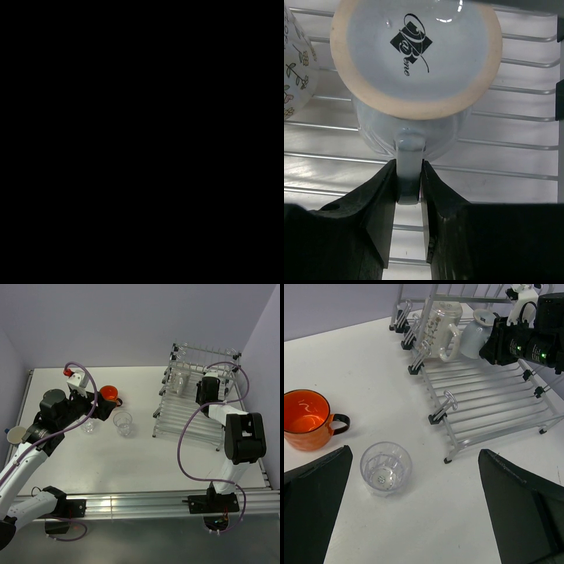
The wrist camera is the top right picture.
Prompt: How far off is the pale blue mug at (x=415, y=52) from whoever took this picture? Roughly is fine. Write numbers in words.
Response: Ninety-two millimetres

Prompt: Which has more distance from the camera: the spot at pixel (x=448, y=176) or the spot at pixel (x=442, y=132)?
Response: The spot at pixel (x=448, y=176)

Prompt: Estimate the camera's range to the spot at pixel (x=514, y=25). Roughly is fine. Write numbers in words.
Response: Two hundred forty-eight millimetres

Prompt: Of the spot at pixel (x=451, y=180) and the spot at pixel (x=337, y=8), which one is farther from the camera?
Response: The spot at pixel (x=451, y=180)

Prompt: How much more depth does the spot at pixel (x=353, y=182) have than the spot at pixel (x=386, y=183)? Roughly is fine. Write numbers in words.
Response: One hundred three millimetres

